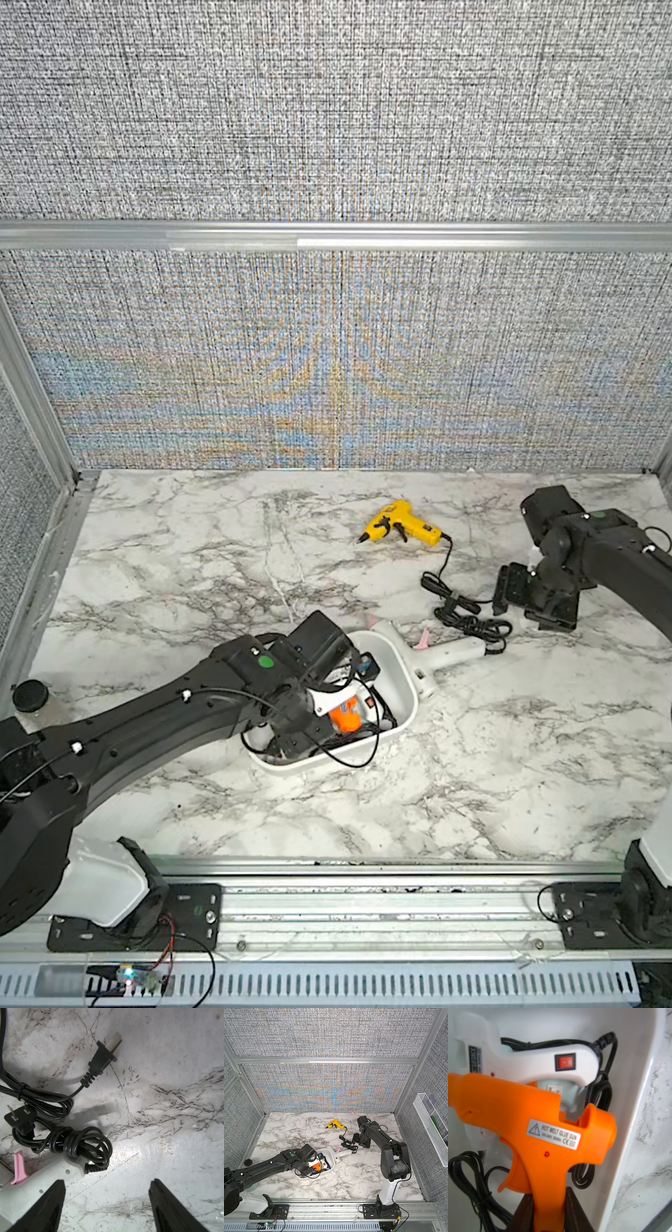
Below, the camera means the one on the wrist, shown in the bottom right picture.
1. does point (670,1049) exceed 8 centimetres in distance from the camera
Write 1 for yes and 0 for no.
1
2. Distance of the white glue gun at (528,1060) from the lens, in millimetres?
Approximately 87 millimetres.
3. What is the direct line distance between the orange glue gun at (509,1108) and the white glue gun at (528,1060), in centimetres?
Approximately 4 centimetres.
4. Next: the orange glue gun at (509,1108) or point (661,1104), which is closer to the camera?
The orange glue gun at (509,1108).
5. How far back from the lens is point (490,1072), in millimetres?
Approximately 84 millimetres.
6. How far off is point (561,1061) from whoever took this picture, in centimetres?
Approximately 9 centimetres.
